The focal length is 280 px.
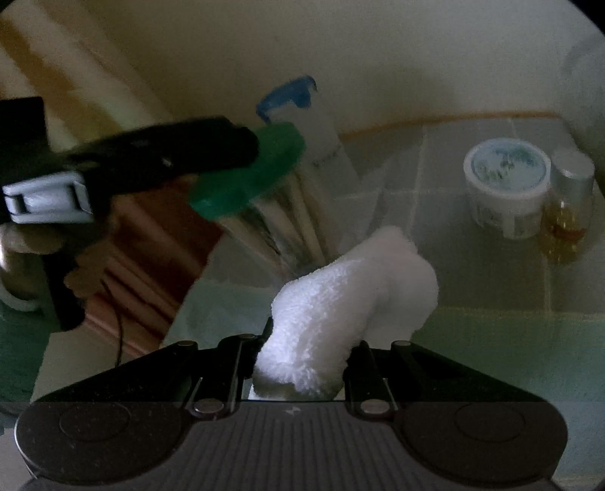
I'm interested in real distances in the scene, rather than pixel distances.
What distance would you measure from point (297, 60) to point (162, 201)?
0.372 m

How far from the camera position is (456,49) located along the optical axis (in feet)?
0.940

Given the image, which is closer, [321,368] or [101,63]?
[321,368]

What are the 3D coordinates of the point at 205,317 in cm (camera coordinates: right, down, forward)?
(-12.3, 8.1, 36.8)

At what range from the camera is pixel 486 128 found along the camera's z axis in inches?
12.84

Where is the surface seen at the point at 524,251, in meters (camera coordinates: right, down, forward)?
(0.219, -0.006, 0.204)

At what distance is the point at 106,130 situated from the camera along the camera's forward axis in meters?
0.395

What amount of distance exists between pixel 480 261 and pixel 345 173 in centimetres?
22.3

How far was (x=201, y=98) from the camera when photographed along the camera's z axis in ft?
1.858

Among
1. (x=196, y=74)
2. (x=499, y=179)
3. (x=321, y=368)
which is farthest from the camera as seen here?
(x=196, y=74)

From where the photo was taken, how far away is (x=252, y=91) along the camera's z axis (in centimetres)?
51.2

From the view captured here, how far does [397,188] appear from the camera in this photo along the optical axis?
0.347m

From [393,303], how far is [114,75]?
1.870 ft

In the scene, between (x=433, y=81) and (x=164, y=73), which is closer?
(x=433, y=81)

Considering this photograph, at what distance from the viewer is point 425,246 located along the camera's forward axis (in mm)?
271

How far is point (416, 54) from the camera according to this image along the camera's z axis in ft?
1.072

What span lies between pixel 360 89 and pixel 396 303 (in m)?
0.457

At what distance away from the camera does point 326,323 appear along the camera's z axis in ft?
0.287

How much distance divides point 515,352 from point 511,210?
127 millimetres

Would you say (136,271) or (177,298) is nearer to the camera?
(136,271)

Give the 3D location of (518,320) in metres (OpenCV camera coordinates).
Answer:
(0.185, 0.052, 0.175)

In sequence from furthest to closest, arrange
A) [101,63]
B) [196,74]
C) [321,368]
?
[196,74], [101,63], [321,368]

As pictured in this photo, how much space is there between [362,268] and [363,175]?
1.085ft
